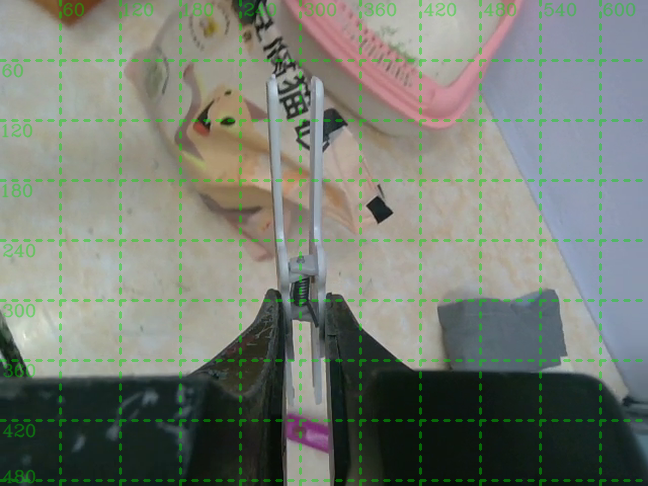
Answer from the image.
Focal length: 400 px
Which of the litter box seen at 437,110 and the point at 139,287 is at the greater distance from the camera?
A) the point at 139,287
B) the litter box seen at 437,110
B) the litter box seen at 437,110
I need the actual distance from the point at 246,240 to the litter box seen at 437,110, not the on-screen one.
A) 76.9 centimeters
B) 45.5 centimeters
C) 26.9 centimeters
C) 26.9 centimeters
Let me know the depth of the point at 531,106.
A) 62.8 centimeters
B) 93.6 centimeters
A) 62.8 centimeters
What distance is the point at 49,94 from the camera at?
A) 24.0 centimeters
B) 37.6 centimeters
B) 37.6 centimeters
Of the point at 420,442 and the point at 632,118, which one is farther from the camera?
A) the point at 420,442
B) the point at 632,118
B) the point at 632,118
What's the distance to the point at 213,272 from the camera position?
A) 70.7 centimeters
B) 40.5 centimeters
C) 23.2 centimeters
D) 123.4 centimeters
B) 40.5 centimeters
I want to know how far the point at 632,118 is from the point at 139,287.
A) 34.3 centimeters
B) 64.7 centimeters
B) 64.7 centimeters
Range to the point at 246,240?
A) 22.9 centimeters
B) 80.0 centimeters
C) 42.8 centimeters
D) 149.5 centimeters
C) 42.8 centimeters
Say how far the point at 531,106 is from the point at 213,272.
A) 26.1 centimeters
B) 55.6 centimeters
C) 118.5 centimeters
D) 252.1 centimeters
B) 55.6 centimeters
